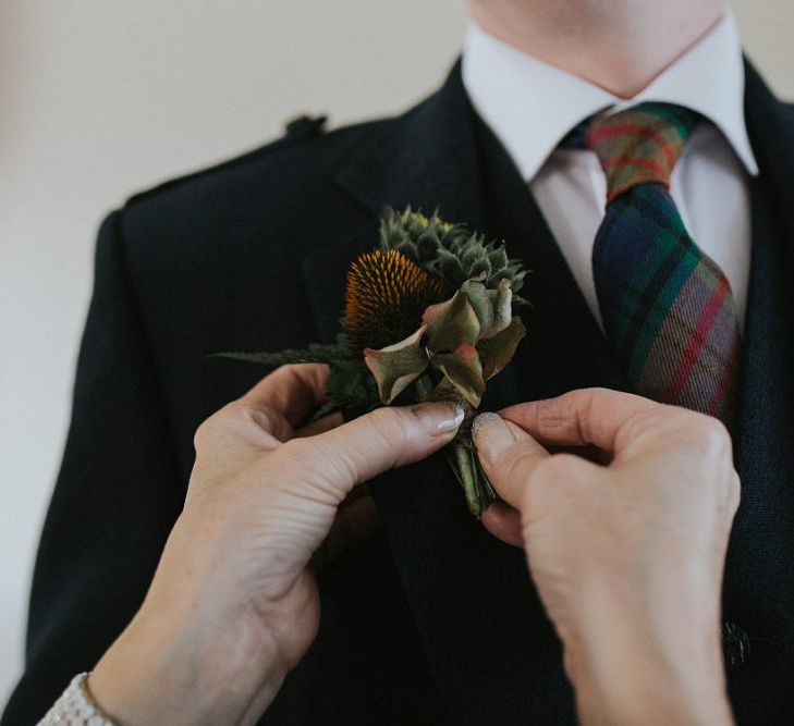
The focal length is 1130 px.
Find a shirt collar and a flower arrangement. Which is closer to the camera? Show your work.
Shirt collar: pixel (572, 98), depth ≈ 65.4 cm
Flower arrangement: pixel (422, 329), depth ≈ 48.9 cm
Depths: 48.9 < 65.4
Closer to the camera: flower arrangement
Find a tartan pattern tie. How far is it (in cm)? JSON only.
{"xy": [659, 266], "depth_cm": 58.7}
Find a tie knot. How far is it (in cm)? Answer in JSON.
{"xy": [639, 144], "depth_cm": 62.9}
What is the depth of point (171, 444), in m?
0.668
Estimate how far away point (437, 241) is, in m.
0.535
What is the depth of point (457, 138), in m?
0.665
